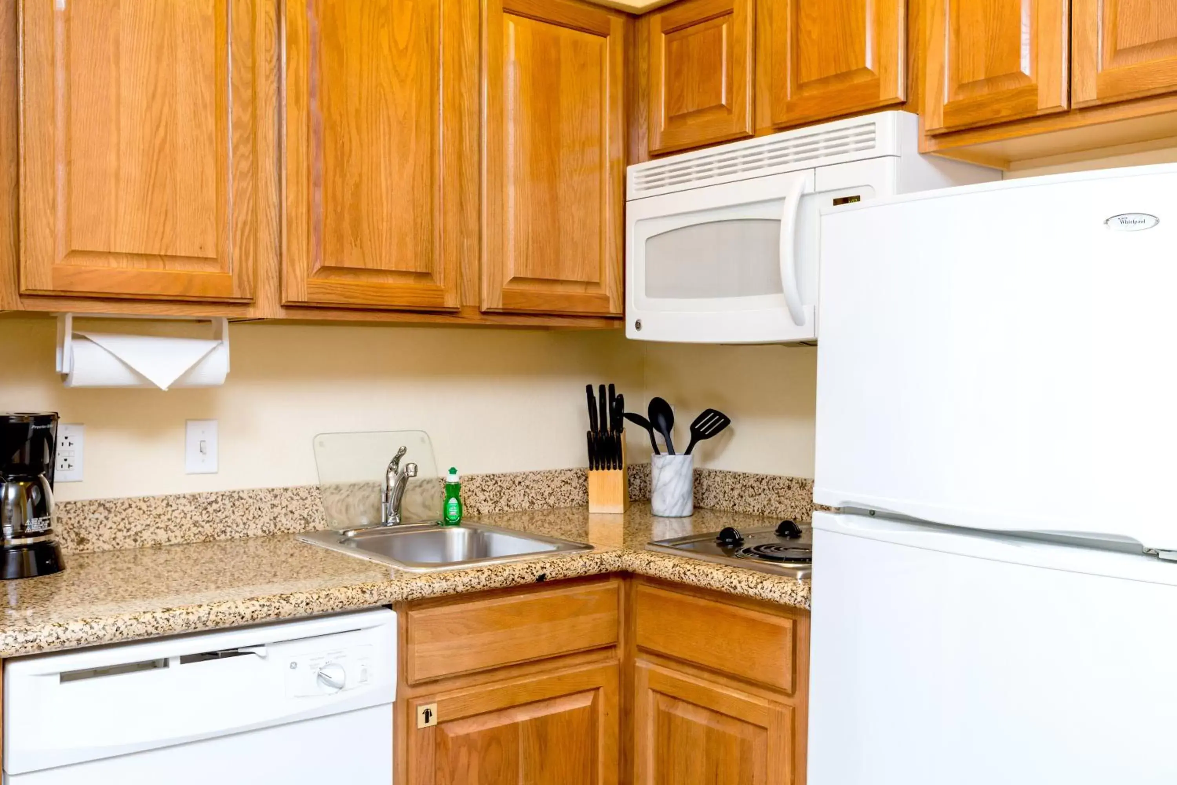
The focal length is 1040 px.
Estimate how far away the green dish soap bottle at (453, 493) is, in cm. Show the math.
Edges: (452, 466), (452, 525)
Physical size ≈ 14.0 cm
Size in pixels = 525 - 466 = 59 px
Depth = focal length × physical size / size in pixels = 1040 × 14.0 / 59 = 246.8 cm
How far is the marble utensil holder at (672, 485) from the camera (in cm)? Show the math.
Edges: (672, 454), (672, 517)
Physical size ≈ 15.5 cm
Size in pixels = 517 - 454 = 63 px
Depth = focal length × physical size / size in pixels = 1040 × 15.5 / 63 = 255.9 cm
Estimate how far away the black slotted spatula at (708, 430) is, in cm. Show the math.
Edges: (684, 452), (730, 419)
Physical size ≈ 14.2 cm
Size in pixels = √((730 - 684)² + (452 - 419)²) = 57 px
Depth = focal length × physical size / size in pixels = 1040 × 14.2 / 57 = 259.1 cm
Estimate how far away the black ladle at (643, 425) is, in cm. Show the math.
Edges: (625, 412), (660, 453)
Physical size ≈ 13.8 cm
Size in pixels = √((660 - 625)² + (453 - 412)²) = 54 px
Depth = focal length × physical size / size in pixels = 1040 × 13.8 / 54 = 265.8 cm
